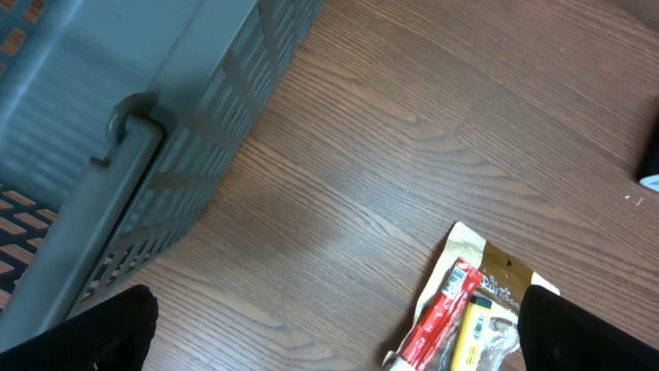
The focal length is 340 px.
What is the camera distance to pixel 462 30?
400mm

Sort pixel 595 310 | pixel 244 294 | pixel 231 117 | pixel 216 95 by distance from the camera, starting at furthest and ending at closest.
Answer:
pixel 595 310, pixel 244 294, pixel 231 117, pixel 216 95

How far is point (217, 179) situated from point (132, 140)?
228 mm

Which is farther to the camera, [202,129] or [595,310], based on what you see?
[595,310]

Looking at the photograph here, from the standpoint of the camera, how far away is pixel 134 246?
185mm

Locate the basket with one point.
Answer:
(196,113)

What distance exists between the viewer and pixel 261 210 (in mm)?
379

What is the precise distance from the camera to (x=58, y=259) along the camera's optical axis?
11.1 cm

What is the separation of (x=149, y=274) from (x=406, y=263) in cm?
29.0

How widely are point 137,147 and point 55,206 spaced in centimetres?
31.5

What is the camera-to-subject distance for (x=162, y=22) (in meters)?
0.358

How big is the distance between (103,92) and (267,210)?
21.3cm

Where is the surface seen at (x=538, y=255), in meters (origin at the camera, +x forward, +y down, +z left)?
(0.399, 0.082, -0.249)

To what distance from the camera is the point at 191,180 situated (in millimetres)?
231

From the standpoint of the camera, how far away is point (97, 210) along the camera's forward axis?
0.112 metres

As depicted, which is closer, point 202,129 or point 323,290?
point 202,129

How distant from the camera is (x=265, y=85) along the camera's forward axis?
0.955ft

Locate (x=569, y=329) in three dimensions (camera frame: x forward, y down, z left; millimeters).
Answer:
(76, 33, -55)
